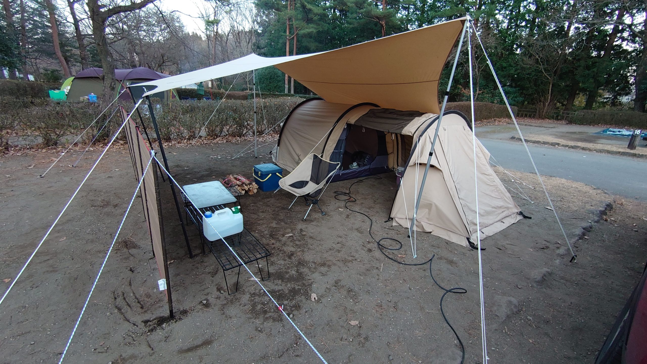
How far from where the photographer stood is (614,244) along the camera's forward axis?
3330mm

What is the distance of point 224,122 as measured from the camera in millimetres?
8070

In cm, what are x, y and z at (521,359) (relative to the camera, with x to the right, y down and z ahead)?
(132, 118, 191)

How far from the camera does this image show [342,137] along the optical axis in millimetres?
4539

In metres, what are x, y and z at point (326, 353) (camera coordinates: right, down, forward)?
(0.02, 1.14, 1.91)

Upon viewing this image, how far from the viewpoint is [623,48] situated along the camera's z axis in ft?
53.1

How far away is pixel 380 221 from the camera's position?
377 centimetres

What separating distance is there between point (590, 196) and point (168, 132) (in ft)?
29.2

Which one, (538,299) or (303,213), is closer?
(538,299)

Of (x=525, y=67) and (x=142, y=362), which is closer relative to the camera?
(x=142, y=362)

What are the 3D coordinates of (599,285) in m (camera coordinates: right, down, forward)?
(2.54, 0.95, 2.65)

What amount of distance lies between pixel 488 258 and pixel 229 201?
111 inches

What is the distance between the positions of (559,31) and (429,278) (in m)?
21.5

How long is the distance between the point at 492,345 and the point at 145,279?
9.15ft

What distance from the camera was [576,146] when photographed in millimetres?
8992

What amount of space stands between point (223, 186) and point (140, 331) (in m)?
1.84

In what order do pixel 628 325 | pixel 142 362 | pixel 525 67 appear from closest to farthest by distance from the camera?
pixel 628 325 → pixel 142 362 → pixel 525 67

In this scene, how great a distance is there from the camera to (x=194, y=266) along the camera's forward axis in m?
2.72

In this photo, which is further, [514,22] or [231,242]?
[514,22]

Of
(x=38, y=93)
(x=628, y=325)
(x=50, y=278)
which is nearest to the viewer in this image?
(x=628, y=325)

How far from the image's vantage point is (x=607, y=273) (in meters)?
2.81

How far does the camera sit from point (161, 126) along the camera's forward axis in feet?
23.7

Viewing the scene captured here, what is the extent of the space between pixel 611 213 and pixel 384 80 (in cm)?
387
